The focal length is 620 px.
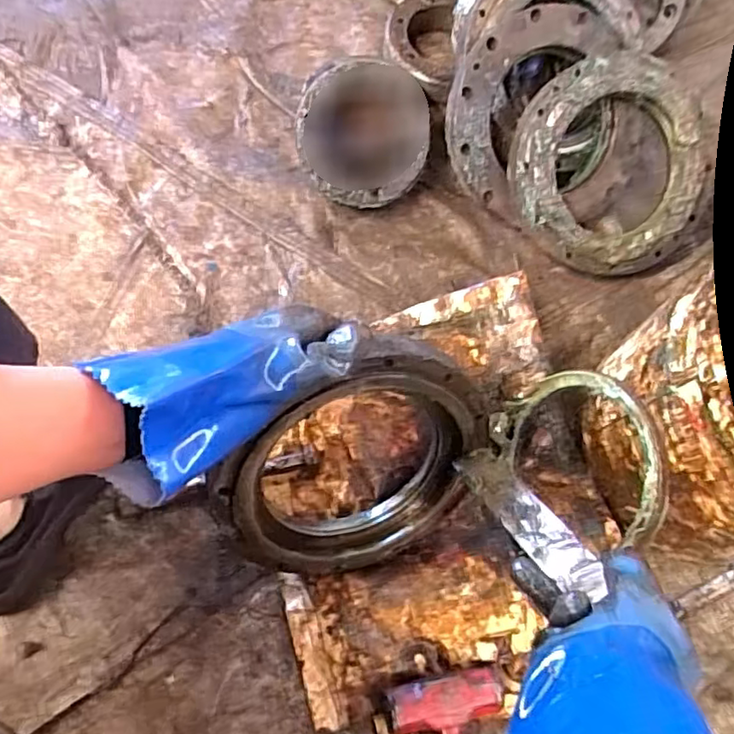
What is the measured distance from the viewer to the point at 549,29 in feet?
2.21

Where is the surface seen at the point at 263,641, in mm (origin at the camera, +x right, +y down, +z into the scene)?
(-100, 265, 599)

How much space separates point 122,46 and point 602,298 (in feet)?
2.37

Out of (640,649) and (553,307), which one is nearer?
(640,649)

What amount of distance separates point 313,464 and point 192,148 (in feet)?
1.44

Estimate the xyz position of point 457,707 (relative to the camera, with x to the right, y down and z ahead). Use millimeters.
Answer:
(80, 302, 551)

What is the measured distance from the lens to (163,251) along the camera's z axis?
2.434ft

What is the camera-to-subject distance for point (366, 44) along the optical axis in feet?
2.75

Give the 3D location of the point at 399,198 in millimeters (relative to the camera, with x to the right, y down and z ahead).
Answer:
(40, -210, 774)

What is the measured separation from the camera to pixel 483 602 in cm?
60.0

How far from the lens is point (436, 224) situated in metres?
0.77

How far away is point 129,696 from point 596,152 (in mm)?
774

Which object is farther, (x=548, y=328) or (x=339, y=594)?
(x=548, y=328)

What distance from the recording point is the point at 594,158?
74.8 cm

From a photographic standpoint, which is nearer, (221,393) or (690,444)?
(221,393)

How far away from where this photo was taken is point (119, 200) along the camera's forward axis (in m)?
0.76

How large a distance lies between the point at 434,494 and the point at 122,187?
0.53 m

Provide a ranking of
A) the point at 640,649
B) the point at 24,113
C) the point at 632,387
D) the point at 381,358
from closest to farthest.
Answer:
the point at 640,649, the point at 381,358, the point at 632,387, the point at 24,113

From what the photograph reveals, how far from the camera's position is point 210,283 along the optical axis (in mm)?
734

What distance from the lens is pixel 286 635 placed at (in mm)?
601

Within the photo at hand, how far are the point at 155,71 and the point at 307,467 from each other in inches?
22.91

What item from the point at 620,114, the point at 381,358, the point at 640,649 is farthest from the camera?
the point at 620,114

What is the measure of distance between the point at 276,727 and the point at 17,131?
770 mm
